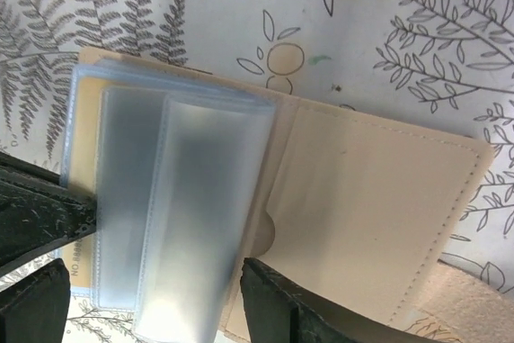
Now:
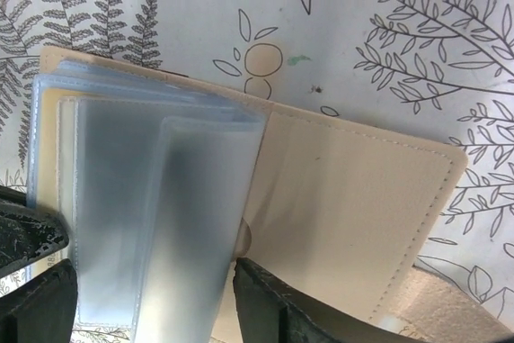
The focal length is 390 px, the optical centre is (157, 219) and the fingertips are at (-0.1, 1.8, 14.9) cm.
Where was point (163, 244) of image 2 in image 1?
[172, 227]
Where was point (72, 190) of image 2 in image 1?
[99, 174]
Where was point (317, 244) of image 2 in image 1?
[338, 237]
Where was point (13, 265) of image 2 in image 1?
[54, 243]
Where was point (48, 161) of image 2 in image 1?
[85, 145]
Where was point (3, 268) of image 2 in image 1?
[45, 245]
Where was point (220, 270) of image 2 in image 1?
[229, 255]
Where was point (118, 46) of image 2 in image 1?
[145, 44]
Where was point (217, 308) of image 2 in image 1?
[226, 294]
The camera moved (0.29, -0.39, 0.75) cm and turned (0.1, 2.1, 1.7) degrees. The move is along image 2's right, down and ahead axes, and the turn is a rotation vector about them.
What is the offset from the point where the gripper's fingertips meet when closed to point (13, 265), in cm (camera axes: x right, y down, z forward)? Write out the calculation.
Match in image 1: (54, 243)
Lens distortion: too large to triangulate
Depth by eye ≈ 13.6 cm
Right of the camera = (x − centre x) × depth ÷ focal length = (13 − 157) × 13.6 ÷ 390 = -5.0 cm
Down from the camera = (y − centre y) × depth ÷ focal length = (265 − 219) × 13.6 ÷ 390 = 1.6 cm
Offset = (right, down, depth) − fingertips = (-5.0, 1.6, 13.6) − (-0.1, 1.8, 14.9) = (-4.9, -0.2, -1.3) cm
If I closed now, would that point be between the fingertips? maybe
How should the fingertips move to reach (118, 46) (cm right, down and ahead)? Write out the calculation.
Match in image 1: (145, 44)
Lens distortion: small
Without the rotation = (145, 44) rotated by (-0.1, -2.1, -1.7) degrees = (125, 45)
Parallax in x = 125 − 118 = 7 px, too small to triangulate
Depth by eye ≈ 15.3 cm
Right of the camera = (x − centre x) × depth ÷ focal length = (118 − 157) × 15.3 ÷ 390 = -1.5 cm
Down from the camera = (y − centre y) × depth ÷ focal length = (46 − 219) × 15.3 ÷ 390 = -6.8 cm
Offset = (right, down, depth) − fingertips = (-1.5, -6.8, 15.3) − (-0.1, 1.8, 14.9) = (-1.4, -8.6, 0.4) cm
If I closed now, would that point be between the fingertips? no
